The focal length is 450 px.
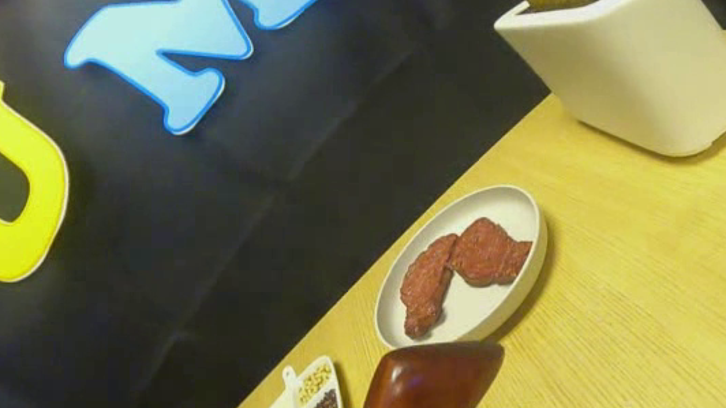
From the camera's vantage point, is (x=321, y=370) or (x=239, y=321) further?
(x=239, y=321)

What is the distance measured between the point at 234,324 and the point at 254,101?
400 mm

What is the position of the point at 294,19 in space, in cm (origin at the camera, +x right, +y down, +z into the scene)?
(-10.6, -32.6, 60.8)

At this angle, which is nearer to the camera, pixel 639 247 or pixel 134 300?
pixel 639 247

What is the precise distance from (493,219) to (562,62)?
0.672 ft

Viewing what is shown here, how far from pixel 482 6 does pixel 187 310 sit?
741 mm

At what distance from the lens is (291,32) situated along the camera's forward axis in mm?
612

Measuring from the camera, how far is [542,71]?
1.313 feet

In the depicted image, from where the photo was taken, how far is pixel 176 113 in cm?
60.9

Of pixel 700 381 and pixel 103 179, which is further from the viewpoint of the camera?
pixel 103 179

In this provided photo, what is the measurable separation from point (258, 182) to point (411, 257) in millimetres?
276

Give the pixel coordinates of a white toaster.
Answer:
(629,57)

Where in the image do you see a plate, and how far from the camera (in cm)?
(520, 221), 41.2 cm

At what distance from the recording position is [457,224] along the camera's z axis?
0.488m

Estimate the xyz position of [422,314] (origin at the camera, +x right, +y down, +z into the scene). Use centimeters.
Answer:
(5.7, 12.0, 40.6)

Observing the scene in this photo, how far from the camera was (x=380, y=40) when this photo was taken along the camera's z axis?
63.1 centimetres

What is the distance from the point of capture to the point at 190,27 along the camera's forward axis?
58.8 centimetres

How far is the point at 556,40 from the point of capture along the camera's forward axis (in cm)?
31.1

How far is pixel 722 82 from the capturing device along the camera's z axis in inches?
9.22
